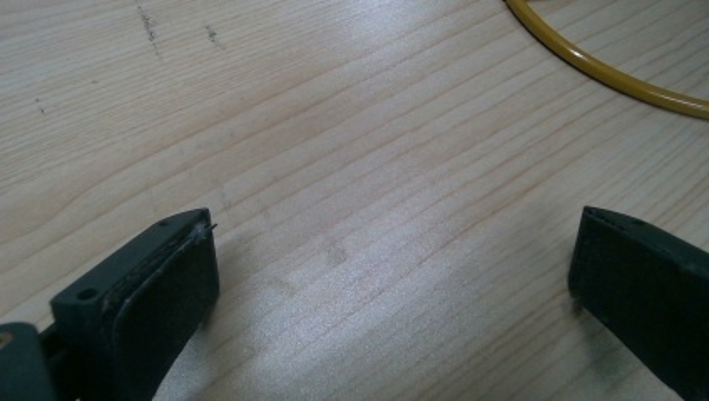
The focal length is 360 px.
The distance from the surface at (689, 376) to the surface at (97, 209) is 17 cm.
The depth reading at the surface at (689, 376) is 7 cm.
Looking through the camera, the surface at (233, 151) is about 14 cm away.
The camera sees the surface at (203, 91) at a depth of 15 cm.
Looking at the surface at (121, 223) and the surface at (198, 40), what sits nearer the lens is the surface at (121, 223).
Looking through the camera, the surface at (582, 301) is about 11 cm away.
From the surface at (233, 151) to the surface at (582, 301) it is 13 cm.
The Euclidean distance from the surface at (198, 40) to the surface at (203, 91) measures 3 cm.
